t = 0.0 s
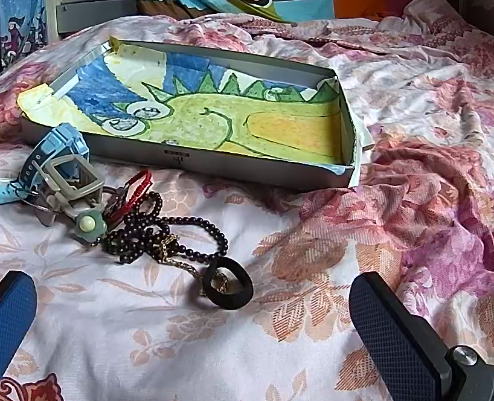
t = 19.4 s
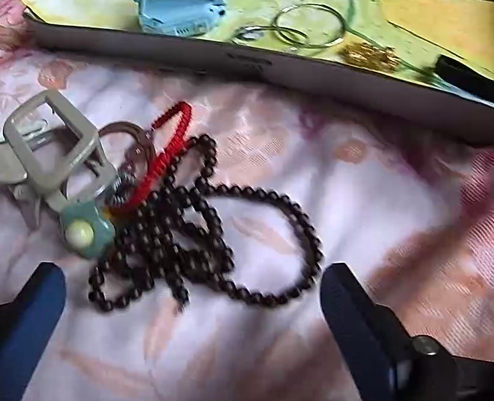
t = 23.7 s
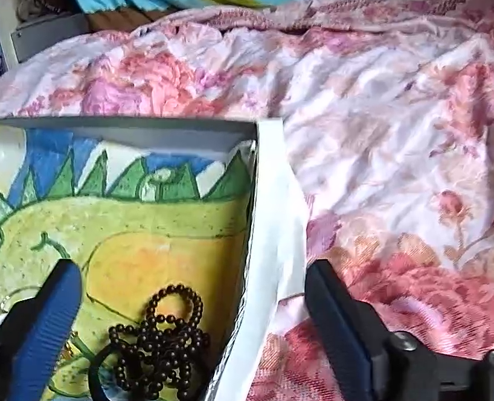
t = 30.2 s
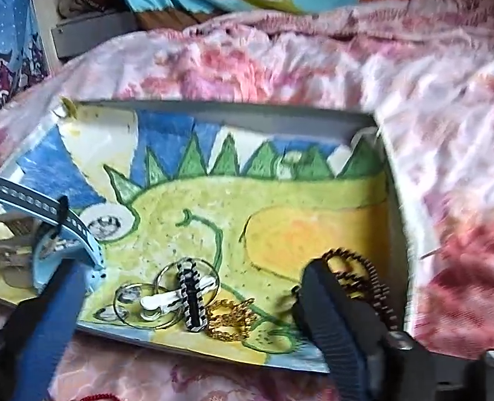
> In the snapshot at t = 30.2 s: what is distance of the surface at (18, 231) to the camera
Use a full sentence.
The surface at (18, 231) lies at roughly 10.0 inches from the camera.
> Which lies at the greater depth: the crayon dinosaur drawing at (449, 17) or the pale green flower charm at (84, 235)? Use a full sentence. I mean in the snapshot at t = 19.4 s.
Comparing how far the crayon dinosaur drawing at (449, 17) and the pale green flower charm at (84, 235) are from the camera, the farther is the crayon dinosaur drawing.
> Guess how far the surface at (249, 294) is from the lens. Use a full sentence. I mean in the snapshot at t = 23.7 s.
Seen from the camera, the surface at (249, 294) lies at a depth of 7.9 inches.
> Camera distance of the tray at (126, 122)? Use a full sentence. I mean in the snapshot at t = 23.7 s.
The distance between the lens and the tray at (126, 122) is 13.0 inches.
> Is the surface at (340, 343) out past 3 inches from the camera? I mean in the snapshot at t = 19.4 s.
Yes.
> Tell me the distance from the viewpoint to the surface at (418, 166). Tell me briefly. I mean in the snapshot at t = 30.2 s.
The depth of the surface at (418, 166) is 14.7 inches.
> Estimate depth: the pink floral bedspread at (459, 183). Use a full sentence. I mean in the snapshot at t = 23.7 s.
The camera depth at the pink floral bedspread at (459, 183) is 12.2 inches.
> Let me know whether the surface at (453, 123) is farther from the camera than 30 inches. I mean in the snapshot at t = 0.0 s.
No.
